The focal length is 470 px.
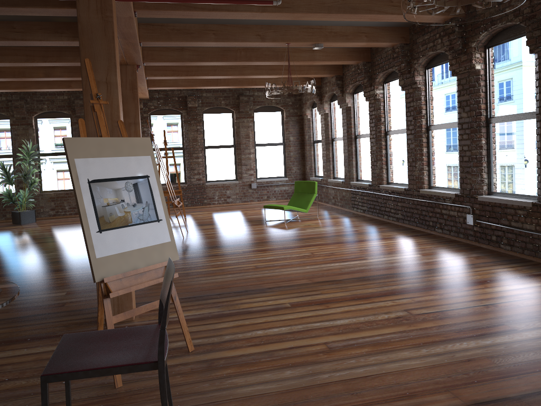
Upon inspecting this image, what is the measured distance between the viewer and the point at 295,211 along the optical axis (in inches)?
383

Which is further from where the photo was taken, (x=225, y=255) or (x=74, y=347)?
(x=225, y=255)

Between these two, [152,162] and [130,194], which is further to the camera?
[152,162]

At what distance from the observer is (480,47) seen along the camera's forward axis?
629 centimetres

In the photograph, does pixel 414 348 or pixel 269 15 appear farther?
pixel 269 15

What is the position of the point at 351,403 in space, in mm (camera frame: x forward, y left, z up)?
(2570, -442, -1220)

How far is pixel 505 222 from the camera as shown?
19.4 ft

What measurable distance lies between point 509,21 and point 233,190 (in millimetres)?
9168

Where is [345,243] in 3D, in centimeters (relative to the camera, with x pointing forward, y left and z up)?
(702, -113, -94)

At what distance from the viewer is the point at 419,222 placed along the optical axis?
7902 millimetres

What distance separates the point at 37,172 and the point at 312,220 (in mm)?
7655

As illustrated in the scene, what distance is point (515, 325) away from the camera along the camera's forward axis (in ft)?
11.7

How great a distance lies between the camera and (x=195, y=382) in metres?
2.90

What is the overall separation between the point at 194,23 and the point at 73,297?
421 cm

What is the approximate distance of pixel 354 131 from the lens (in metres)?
10.6

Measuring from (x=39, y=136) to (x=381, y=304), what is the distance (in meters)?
11.2

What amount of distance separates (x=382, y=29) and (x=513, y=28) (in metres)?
2.29

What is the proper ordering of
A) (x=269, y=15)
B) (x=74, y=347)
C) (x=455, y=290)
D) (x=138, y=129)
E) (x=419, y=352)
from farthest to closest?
(x=138, y=129)
(x=269, y=15)
(x=455, y=290)
(x=419, y=352)
(x=74, y=347)

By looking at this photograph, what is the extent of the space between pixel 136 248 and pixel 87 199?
1.54 feet

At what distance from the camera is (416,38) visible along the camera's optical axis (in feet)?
24.9

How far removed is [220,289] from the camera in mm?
4933

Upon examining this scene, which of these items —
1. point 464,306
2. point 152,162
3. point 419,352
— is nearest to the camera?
point 419,352

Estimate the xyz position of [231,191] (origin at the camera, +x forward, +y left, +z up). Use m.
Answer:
(13.57, 1.13, -0.28)
